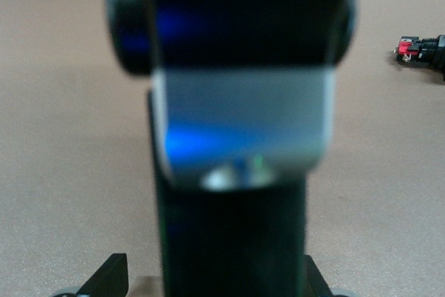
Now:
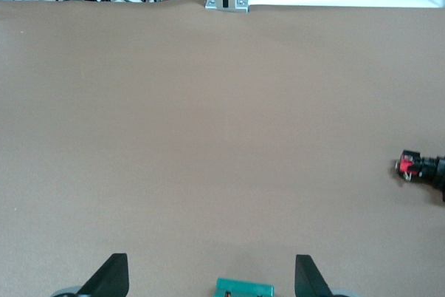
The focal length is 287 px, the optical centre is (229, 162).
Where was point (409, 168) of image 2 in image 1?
[408, 49]
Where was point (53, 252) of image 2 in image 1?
[25, 124]
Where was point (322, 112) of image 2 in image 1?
hidden
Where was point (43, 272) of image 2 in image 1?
[13, 140]
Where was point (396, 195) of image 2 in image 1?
[396, 77]
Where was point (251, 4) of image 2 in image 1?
out of view
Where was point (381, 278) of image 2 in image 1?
[386, 140]
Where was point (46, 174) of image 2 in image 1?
[18, 62]
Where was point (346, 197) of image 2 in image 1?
[345, 78]
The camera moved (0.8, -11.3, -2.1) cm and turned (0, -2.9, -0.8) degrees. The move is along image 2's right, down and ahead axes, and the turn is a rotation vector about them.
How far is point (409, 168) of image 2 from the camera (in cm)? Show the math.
Match in image 1: (408, 49)
Lens distortion: small
With the camera's turn undone = (408, 49) rotated by (0, 2.9, 0.8) degrees = (430, 48)
Parallax in y = 48 - 168 = -120 px
Pixels from centre = 48 - 162 = -114 px
Depth = (focal length × move down - pixels from centre × move ahead) / parallax = (287 × (-11.3) - (-114) × (-2.1)) / (-120) = (-3243.1 - 239.4) / (-120) = -3482.5 / (-120) = 29.0 cm
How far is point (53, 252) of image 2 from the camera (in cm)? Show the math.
Match in image 1: (25, 124)
Lens distortion: small
With the camera's turn undone = (25, 124) rotated by (0, 2.9, 0.8) degrees = (47, 123)
Parallax in y = 123 - 252 = -129 px
Pixels from centre = 123 - 162 = -39 px
Depth = (focal length × move down - pixels from centre × move ahead) / parallax = (287 × (-11.3) - (-39) × (-2.1)) / (-129) = (-3243.1 - 81.9) / (-129) = -3325 / (-129) = 25.8 cm
